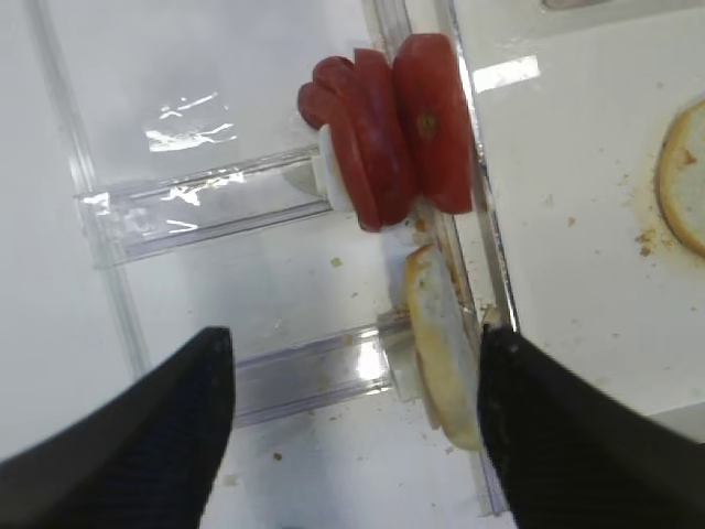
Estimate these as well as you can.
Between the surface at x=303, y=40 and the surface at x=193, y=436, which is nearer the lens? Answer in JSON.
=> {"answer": "surface at x=193, y=436"}
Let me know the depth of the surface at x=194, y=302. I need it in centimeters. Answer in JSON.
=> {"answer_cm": 28.6}
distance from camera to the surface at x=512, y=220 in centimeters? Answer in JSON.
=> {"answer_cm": 28.6}
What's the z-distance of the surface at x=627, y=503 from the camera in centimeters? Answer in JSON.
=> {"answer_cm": 6.1}
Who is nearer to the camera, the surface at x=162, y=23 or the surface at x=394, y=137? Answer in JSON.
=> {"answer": "surface at x=394, y=137"}
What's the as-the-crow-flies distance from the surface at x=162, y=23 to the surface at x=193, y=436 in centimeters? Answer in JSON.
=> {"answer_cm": 23.8}
